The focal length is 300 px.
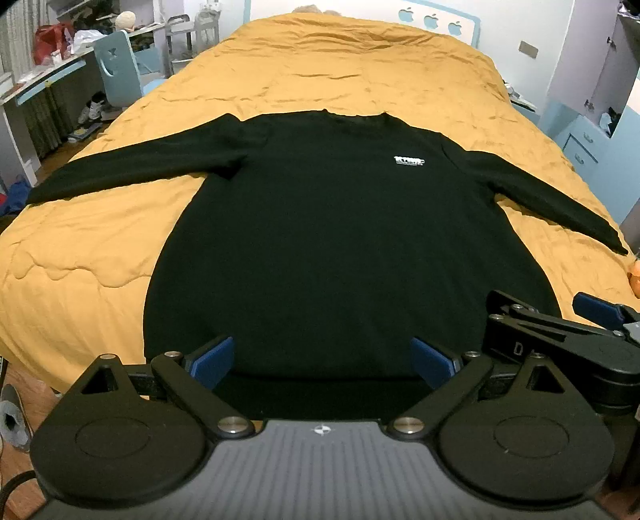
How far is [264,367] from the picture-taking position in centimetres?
27.0

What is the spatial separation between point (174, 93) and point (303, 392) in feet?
3.112

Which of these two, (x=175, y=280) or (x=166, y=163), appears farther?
(x=166, y=163)

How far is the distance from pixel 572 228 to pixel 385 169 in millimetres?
456

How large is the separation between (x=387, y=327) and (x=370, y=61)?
136.3cm

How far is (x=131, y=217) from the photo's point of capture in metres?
0.390

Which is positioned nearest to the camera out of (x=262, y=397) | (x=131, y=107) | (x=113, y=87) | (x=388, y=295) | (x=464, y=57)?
(x=262, y=397)

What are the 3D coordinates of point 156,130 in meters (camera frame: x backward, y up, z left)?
(-0.594, 0.332, 0.399)

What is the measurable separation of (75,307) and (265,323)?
9.88 inches

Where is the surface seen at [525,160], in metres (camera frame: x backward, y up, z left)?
(-0.674, 0.307, -0.589)

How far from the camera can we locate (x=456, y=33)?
4.413 ft

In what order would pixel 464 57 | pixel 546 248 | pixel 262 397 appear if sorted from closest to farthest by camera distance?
pixel 262 397 < pixel 546 248 < pixel 464 57

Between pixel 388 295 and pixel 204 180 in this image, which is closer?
pixel 388 295

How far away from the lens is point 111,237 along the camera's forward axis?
1.159 ft

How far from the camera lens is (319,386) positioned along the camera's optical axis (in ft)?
0.879

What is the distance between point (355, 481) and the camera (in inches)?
1.88

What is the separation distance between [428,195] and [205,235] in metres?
0.370

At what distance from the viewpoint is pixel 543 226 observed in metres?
0.482

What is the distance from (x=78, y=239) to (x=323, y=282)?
376 mm

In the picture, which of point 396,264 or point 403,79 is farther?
point 403,79

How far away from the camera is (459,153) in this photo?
620 millimetres

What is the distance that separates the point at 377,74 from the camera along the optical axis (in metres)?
1.043

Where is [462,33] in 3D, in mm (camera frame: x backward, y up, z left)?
(-1332, 1524, -927)
